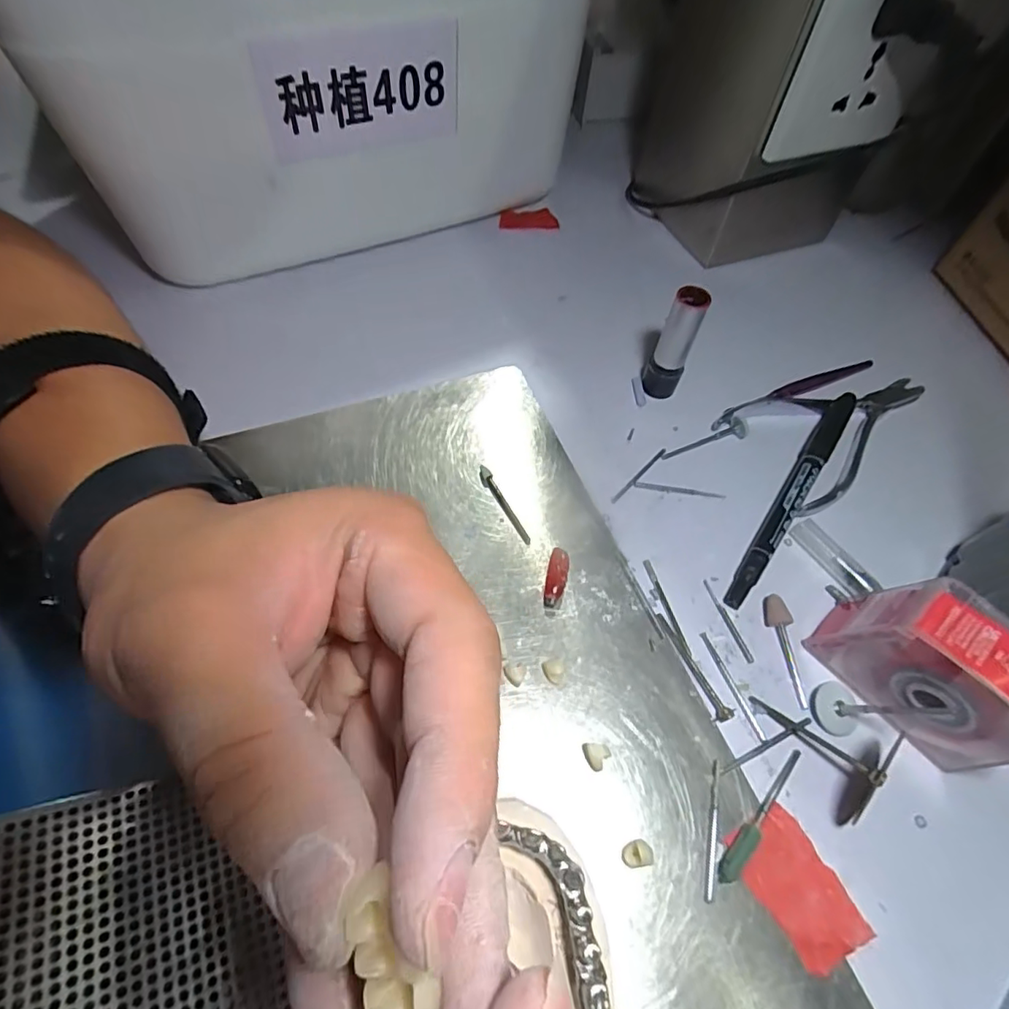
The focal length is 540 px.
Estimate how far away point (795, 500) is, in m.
0.252
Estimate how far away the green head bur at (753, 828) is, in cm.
18.8
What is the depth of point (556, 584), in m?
0.227
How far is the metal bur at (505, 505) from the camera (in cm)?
25.3
